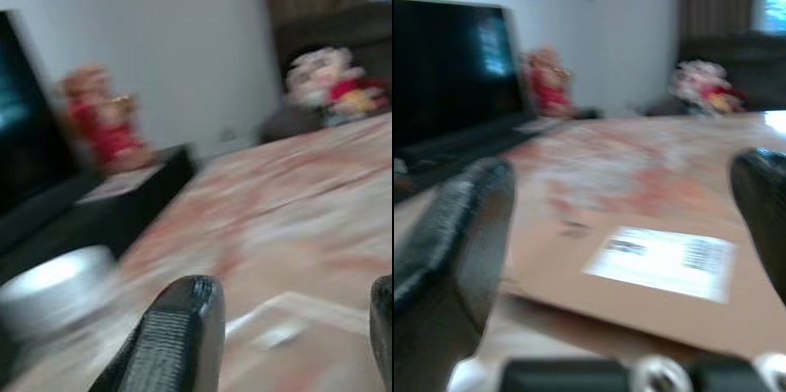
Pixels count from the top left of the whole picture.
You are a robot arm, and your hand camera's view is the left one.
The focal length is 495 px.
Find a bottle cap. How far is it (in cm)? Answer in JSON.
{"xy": [54, 286], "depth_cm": 16.8}
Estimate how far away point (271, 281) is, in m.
0.43
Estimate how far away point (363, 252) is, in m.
0.43
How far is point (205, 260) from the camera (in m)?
0.52
